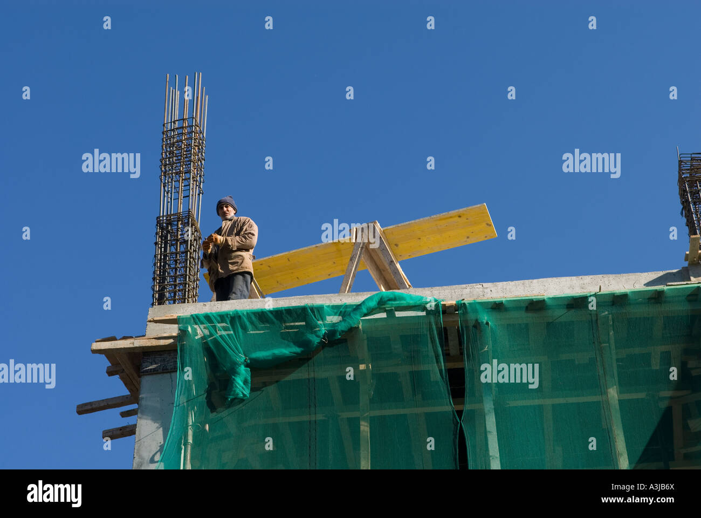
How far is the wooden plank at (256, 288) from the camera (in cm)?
1657.8
